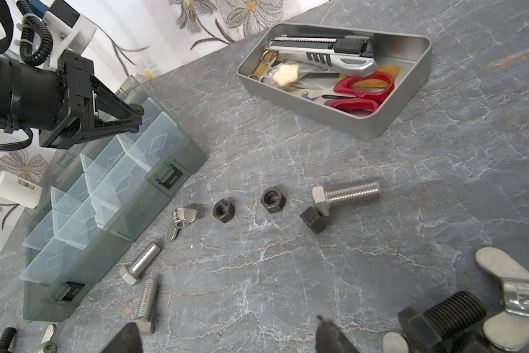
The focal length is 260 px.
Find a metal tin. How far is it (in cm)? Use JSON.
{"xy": [295, 101], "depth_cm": 27.7}
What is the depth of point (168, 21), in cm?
48.4
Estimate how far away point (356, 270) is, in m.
0.195
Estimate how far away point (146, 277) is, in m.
0.309
